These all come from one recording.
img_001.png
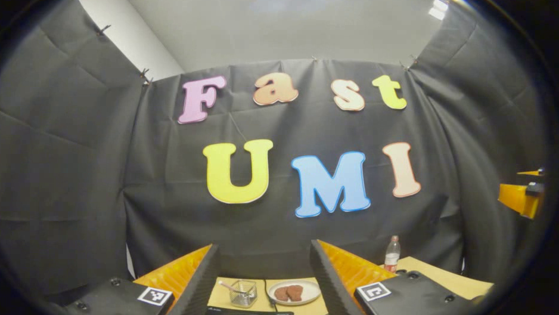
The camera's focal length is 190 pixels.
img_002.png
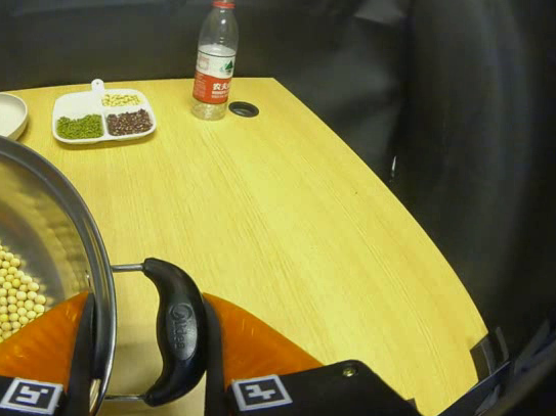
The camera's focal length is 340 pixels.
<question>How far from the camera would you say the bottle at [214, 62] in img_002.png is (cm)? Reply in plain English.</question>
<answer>The depth is 45.6 centimetres.</answer>
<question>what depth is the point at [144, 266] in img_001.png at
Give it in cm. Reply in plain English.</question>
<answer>Close to 73.5 centimetres.</answer>
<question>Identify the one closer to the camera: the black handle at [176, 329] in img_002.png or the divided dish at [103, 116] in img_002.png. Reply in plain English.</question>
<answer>The black handle, it seems.</answer>
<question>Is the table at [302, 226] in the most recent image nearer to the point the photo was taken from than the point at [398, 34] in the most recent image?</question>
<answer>yes</answer>
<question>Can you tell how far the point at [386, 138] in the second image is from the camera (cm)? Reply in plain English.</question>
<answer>Roughly 92.4 centimetres.</answer>
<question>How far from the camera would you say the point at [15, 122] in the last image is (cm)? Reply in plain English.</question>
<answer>37.1 centimetres.</answer>
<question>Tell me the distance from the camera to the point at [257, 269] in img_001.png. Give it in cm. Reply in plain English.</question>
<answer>78.0 centimetres or so.</answer>
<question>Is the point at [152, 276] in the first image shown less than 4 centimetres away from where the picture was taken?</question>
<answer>no</answer>
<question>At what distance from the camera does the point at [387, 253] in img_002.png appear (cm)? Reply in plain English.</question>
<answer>Somewhere near 41.6 centimetres.</answer>
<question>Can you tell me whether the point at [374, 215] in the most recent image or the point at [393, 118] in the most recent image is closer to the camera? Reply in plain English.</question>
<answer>The point at [374, 215] in the most recent image is closer.</answer>
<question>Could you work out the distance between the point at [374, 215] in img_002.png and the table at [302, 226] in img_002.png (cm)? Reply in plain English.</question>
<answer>I'd say 12.3 centimetres.</answer>
